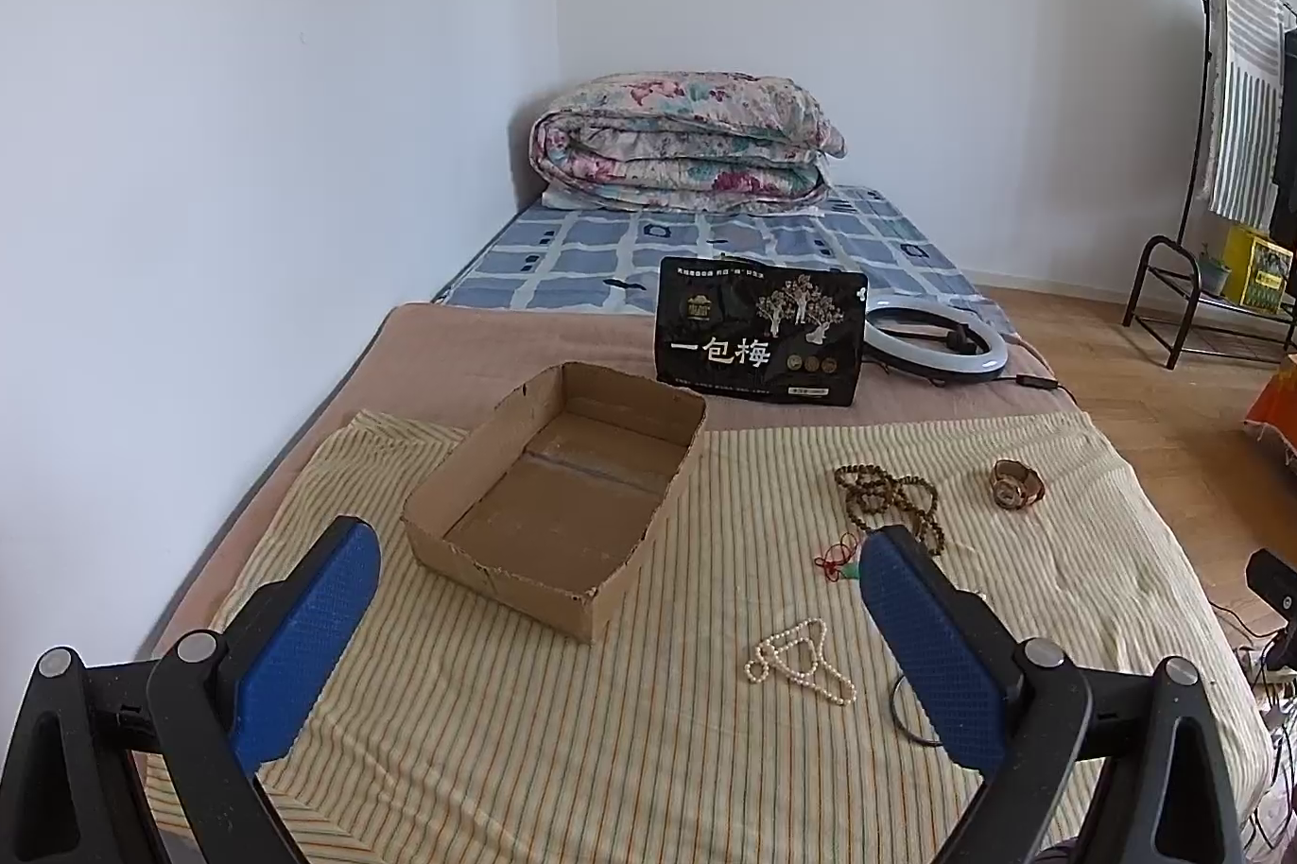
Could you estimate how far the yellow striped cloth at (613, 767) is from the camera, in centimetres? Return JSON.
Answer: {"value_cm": 30.1}
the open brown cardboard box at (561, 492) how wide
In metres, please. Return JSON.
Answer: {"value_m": 0.179}
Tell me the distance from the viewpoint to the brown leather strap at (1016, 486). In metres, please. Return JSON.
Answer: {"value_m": 0.466}
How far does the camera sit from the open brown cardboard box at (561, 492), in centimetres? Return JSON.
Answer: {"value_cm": 51.8}
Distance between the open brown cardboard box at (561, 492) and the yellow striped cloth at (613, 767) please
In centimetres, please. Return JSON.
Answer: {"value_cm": 25.9}
